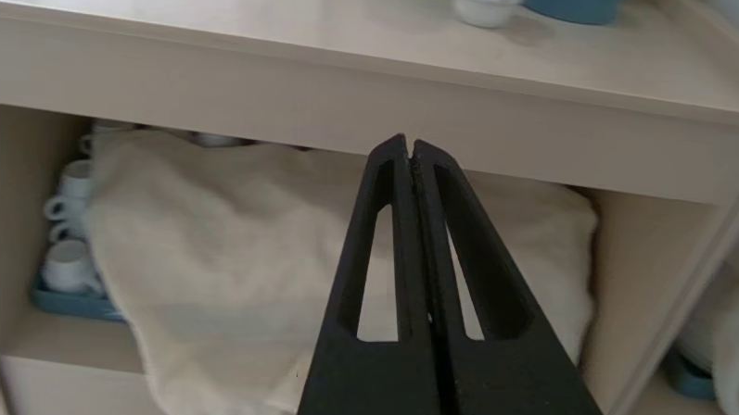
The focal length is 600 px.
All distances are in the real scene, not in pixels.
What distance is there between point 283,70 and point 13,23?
24.0 centimetres

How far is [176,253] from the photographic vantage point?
803mm

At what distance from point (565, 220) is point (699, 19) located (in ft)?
1.004

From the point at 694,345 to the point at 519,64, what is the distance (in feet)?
1.951

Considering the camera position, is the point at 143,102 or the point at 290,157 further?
the point at 290,157

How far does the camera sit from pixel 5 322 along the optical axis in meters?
0.794

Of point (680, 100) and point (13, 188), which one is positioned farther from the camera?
point (13, 188)

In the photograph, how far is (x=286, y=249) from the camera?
796mm

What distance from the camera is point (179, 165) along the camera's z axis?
844 mm

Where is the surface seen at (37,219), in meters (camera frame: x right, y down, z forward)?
(-0.466, 0.015, 0.838)

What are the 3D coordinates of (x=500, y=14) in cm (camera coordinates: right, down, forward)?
(13.4, -20.0, 61.6)

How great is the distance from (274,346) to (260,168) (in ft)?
0.821

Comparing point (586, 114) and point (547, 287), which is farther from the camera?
point (547, 287)

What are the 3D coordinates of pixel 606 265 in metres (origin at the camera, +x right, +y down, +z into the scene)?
(0.326, 0.078, 0.841)

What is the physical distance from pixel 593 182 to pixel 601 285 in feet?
1.007

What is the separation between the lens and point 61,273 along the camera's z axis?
835 millimetres

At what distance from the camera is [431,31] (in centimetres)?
59.6

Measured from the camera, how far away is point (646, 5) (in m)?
0.798

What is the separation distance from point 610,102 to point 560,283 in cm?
35.2

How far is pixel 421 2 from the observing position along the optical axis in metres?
0.673

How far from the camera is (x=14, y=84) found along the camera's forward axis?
1.820 feet
